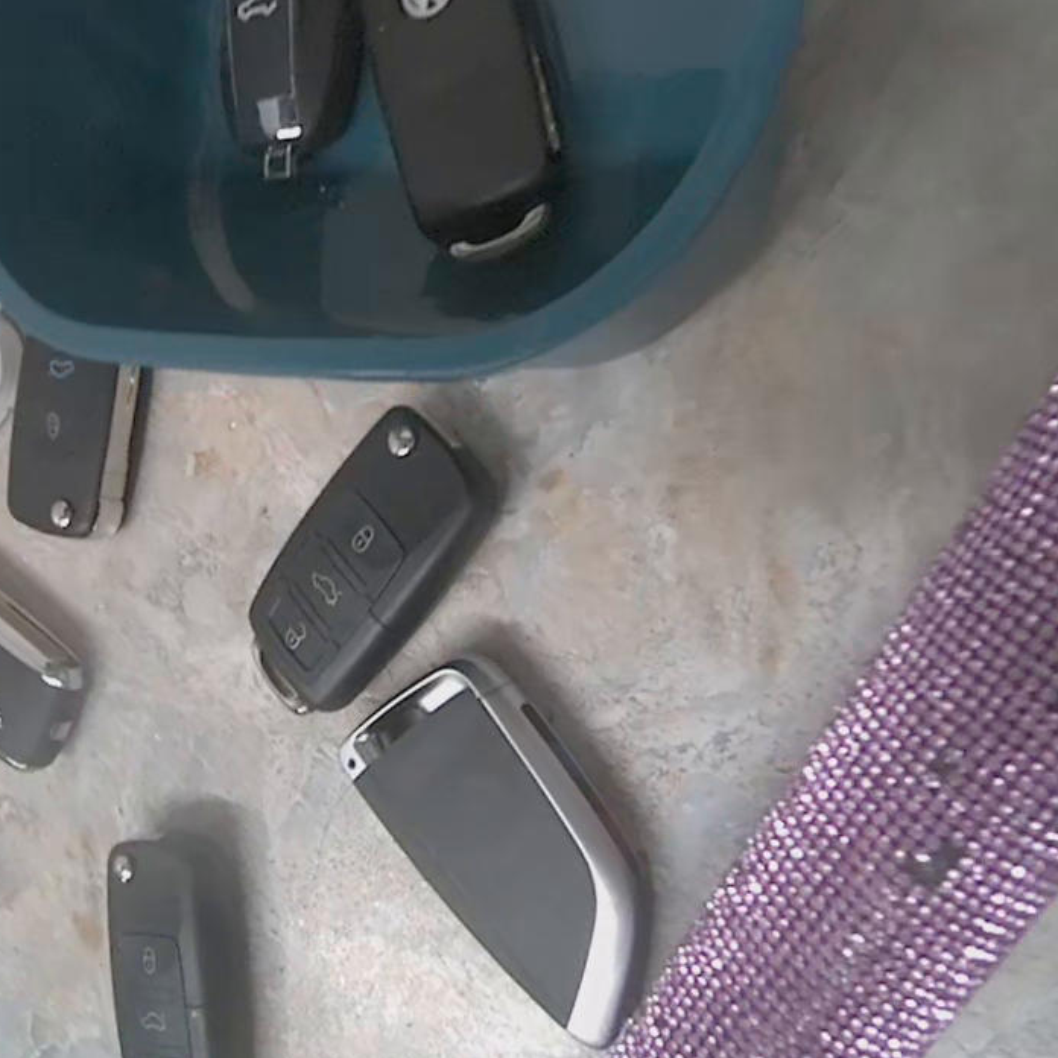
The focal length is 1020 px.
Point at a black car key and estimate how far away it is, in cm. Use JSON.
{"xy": [370, 560], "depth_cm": 22.1}
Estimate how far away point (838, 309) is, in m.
0.191
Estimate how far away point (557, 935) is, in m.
0.209
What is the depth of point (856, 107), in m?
0.190
